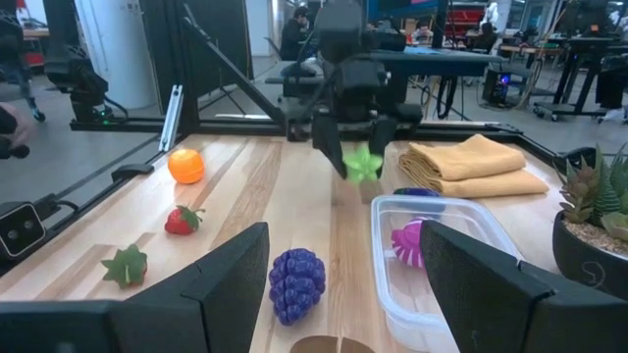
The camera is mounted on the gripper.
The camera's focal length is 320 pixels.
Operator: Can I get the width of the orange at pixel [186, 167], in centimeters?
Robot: Approx. 5.1 cm
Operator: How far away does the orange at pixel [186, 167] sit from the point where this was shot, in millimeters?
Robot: Approx. 484 mm
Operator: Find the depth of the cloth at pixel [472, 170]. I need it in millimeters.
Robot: Approx. 487 mm
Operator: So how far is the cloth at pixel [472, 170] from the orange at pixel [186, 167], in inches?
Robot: Approx. 17.1 in
